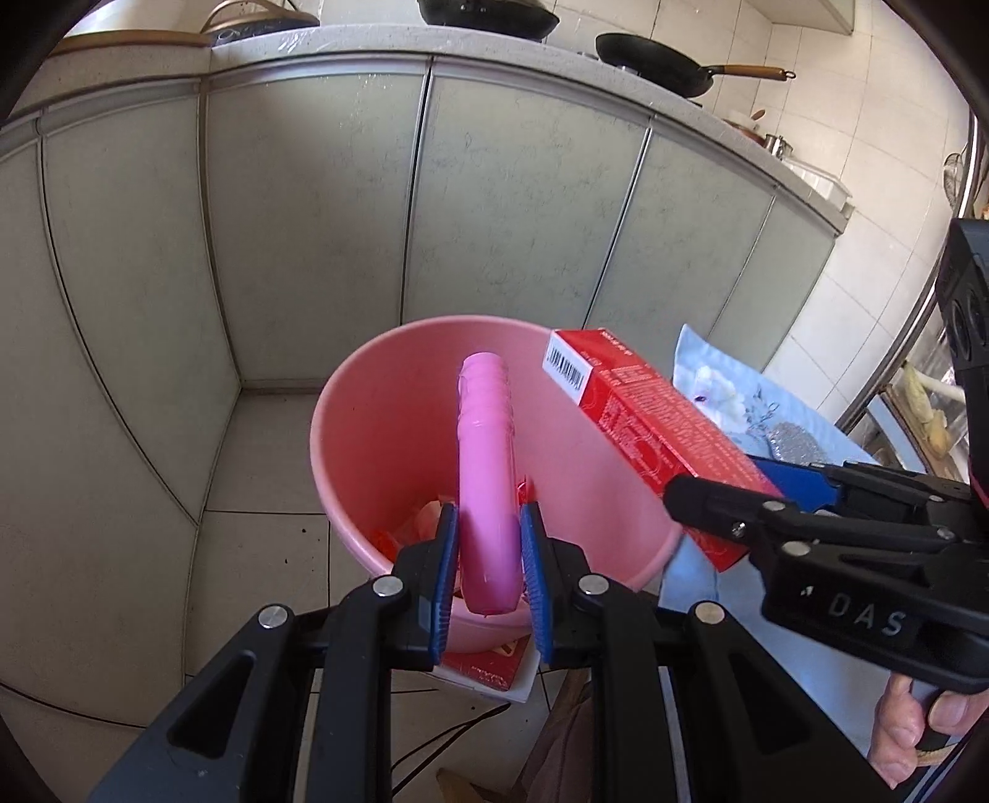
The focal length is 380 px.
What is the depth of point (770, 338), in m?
0.96
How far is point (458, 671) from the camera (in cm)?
31.6
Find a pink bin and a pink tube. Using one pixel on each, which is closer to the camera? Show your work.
Pink bin: at (382, 438), depth: about 26.7 cm
Pink tube: at (486, 430), depth: about 14.4 cm
Depths: 14.4 < 26.7
Closer: pink tube
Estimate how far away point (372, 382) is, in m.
0.24
